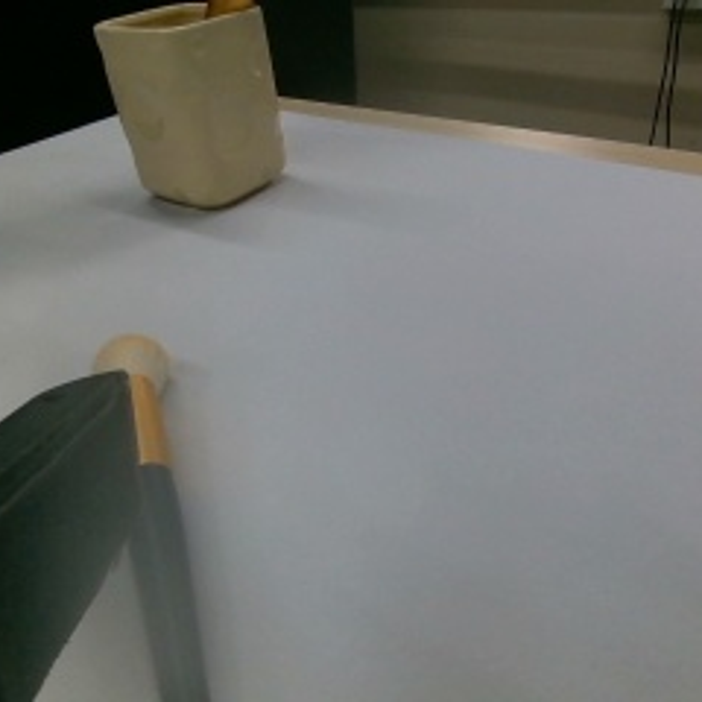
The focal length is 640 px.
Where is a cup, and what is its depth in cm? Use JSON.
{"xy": [188, 65], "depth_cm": 35.6}
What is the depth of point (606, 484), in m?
0.20
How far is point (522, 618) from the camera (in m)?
0.17
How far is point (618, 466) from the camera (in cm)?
20.9
